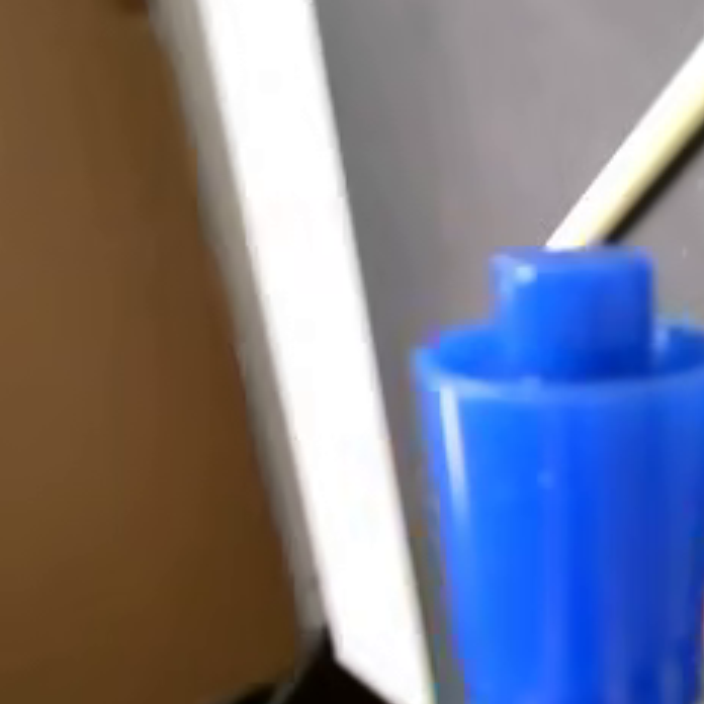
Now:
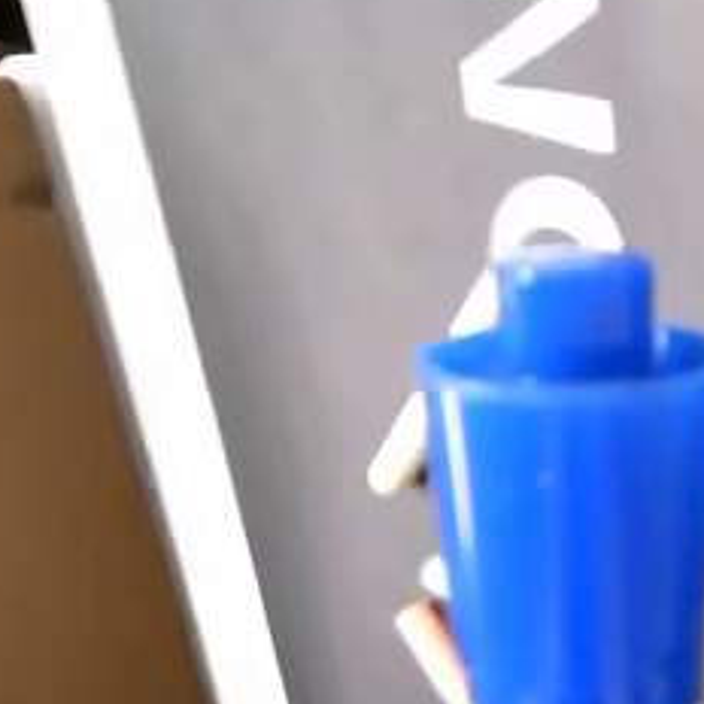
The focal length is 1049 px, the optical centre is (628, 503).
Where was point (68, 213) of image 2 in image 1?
[152, 28]
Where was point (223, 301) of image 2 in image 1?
[367, 95]
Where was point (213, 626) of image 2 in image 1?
[314, 446]
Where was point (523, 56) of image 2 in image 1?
out of view
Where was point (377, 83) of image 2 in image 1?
out of view
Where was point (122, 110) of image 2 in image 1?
out of view
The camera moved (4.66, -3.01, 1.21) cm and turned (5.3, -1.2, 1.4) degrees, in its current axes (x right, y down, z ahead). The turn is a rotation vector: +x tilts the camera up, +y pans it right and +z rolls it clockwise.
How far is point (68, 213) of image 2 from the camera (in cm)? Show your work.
Match in image 1: (152, 28)
Lens distortion: small
With the camera's turn undone = (152, 28) rotated by (-5.3, 1.2, -1.4) degrees = (185, 155)
Disparity in x = 185 − 68 = 117 px
Pixels from centre = 185 − 628 = -443 px
Depth = (focal length × move right − pixels from centre × move ahead) / disparity = (1049 × 4.66 − (-443) × 1.21) / 117 = (4888.34 − (-536.03)) / 117 = 5424.37 / 117 = 46.4 cm
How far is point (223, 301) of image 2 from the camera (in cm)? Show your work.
Match in image 1: (367, 95)
Lens distortion: small
With the camera's turn undone = (367, 95) rotated by (-5.3, 1.2, -1.4) degrees = (389, 211)
Disparity in x = 389 − 223 = 166 px
Pixels from centre = 389 − 628 = -239 px
Depth = (focal length × move right − pixels from centre × move ahead) / disparity = (1049 × 4.66 − (-239) × 1.21) / 166 = (4888.34 − (-289.19)) / 166 = 5177.53 / 166 = 31.2 cm
